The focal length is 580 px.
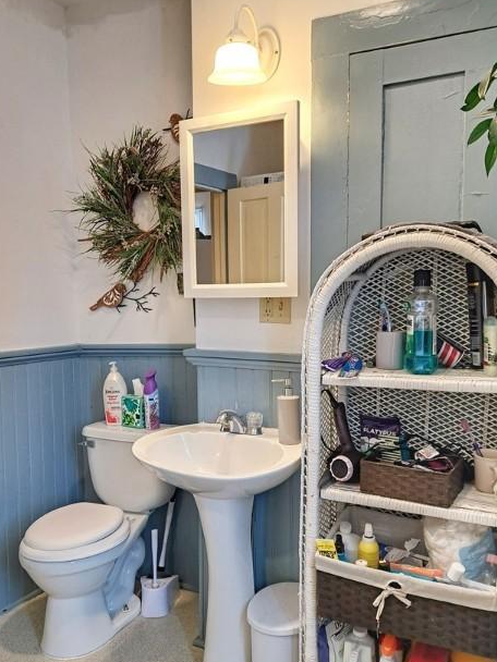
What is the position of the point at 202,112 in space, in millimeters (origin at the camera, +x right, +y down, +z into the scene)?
(-161, -756, 2001)

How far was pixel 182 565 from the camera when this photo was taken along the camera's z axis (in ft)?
8.01

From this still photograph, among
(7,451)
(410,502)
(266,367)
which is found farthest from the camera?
(7,451)

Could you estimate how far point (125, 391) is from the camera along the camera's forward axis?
2420 mm

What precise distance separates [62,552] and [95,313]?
1.08 meters

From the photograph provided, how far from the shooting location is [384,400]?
5.62 feet

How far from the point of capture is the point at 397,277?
1.67 meters

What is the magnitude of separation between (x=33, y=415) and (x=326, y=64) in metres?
1.75

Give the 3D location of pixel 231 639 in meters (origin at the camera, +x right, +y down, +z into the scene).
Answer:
(-0.05, 0.96, 1.77)

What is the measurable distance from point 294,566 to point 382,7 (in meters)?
1.75

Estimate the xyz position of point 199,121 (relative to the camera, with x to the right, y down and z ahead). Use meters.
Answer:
(-0.16, -0.70, 1.92)

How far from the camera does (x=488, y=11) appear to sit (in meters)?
1.55

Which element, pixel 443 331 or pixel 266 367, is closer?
pixel 443 331

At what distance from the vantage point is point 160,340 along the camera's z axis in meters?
2.45

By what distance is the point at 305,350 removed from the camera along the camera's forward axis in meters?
1.53

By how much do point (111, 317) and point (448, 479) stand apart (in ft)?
5.40

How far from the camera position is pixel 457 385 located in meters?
1.38

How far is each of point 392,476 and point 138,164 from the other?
1.62 metres

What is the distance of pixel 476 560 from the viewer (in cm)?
145

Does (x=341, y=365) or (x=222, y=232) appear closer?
(x=341, y=365)

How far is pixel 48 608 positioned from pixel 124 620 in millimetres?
323

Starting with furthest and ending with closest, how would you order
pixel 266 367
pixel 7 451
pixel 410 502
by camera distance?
pixel 7 451
pixel 266 367
pixel 410 502
